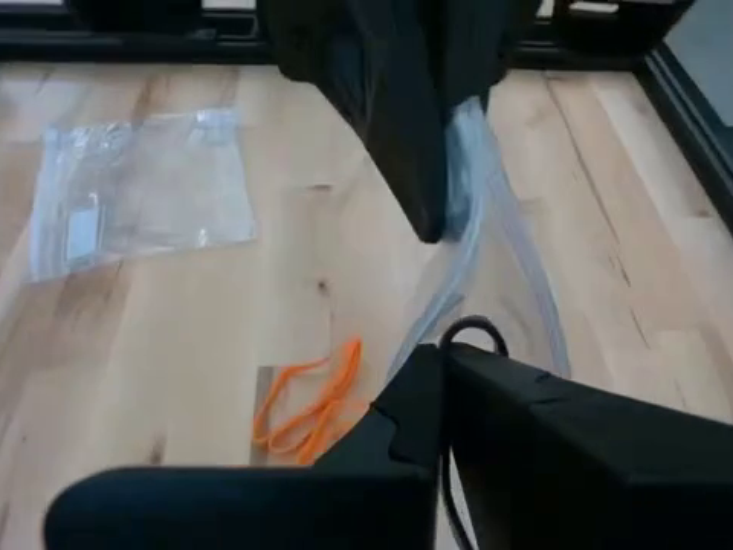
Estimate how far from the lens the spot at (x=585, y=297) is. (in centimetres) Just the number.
33.9

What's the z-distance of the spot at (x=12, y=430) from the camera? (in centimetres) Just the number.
28.2

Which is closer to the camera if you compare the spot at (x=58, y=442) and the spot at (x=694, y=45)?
spot at (x=58, y=442)

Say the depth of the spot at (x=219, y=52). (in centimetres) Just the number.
49.0

